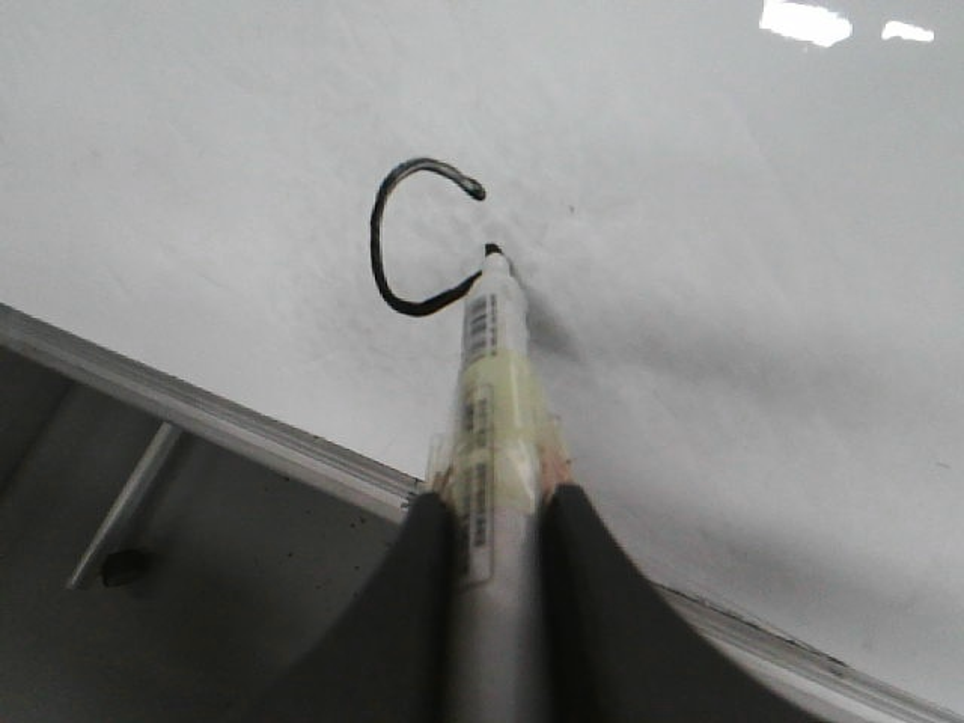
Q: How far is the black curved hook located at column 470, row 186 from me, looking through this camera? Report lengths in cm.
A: 18.4
